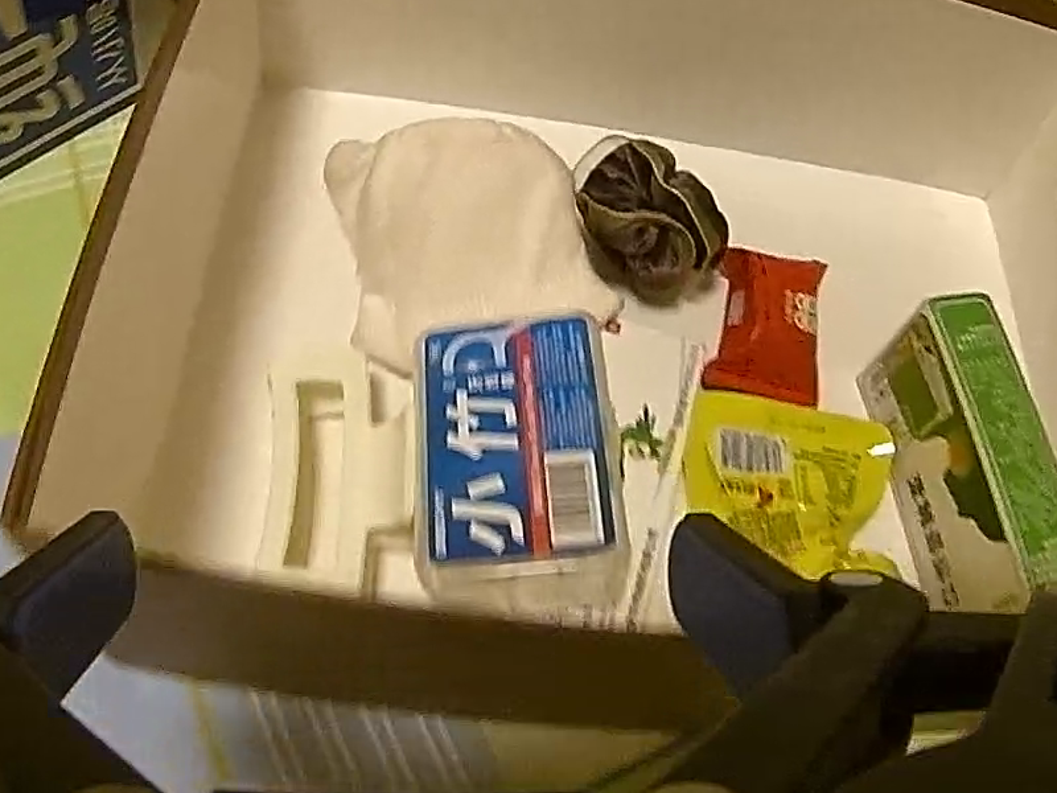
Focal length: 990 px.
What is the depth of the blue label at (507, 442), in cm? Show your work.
True size ~ 5.0 cm
Endpoints: (424, 450), (605, 434)
Size in pixels = sqrt((605 - 424)**2 + (450 - 434)**2) = 182 px
Depth = focal length * true size / size in pixels = 990 * 5.0 / 182 = 27.2 cm
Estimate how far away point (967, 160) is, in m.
0.39
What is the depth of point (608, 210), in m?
0.32
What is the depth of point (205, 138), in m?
0.31
